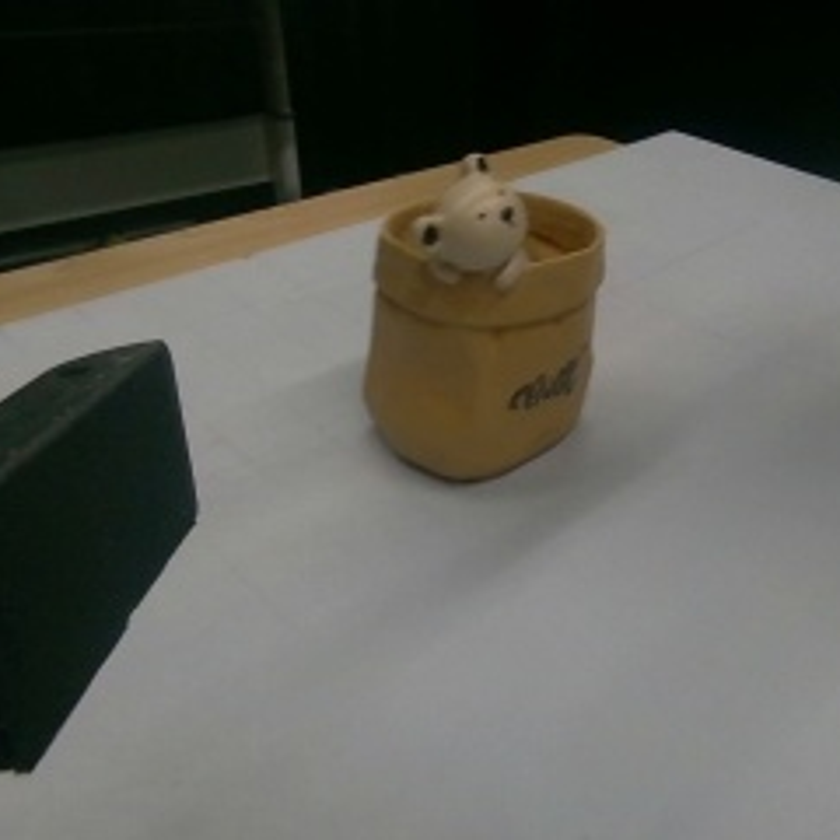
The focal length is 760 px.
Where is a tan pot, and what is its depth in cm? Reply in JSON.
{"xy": [481, 351], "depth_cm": 23.4}
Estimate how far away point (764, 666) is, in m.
0.209
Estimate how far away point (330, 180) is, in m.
2.298
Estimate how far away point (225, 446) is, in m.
0.271
